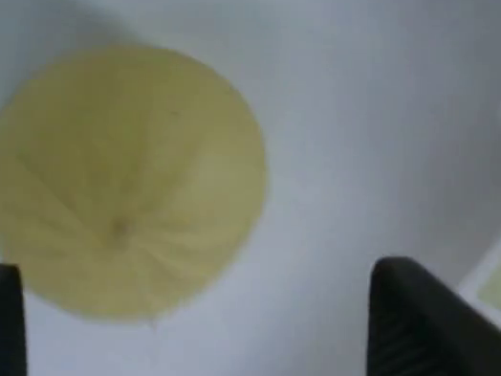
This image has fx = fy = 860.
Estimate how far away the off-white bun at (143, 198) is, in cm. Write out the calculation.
Physical size: about 4.9 cm
Opposite edges: (17, 93), (226, 266)
Size in the image = sqrt((226 - 17)^2 + (266 - 93)^2) = 271 px
Depth = focal length * physical size / size in the image = 860 * 4.9 / 271 = 15.5 cm
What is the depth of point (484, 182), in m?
0.174
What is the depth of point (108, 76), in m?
0.149
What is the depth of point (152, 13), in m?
0.181
